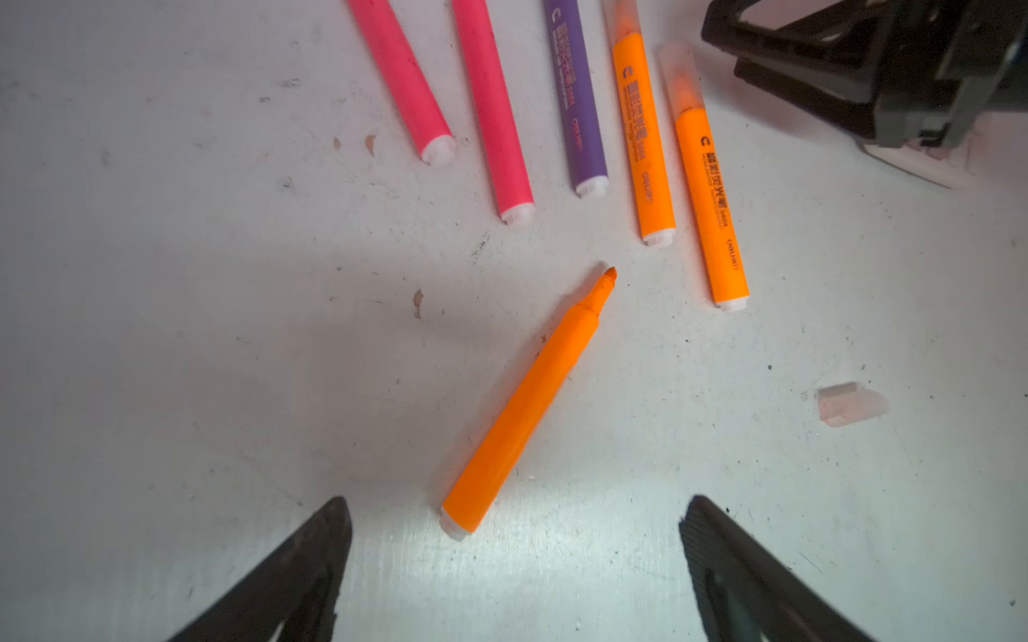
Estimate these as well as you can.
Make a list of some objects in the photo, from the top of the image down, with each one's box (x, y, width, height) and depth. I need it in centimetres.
1. pink marker: [347, 0, 110, 166]; 14.1 cm
2. pink marker: [452, 0, 83, 225]; 15.0 cm
3. purple marker: [545, 0, 64, 197]; 16.2 cm
4. orange marker: [603, 0, 73, 247]; 17.2 cm
5. translucent marker cap: [658, 41, 46, 77]; 19.6 cm
6. orange marker: [659, 43, 91, 268]; 17.8 cm
7. orange marker: [441, 268, 176, 271]; 13.4 cm

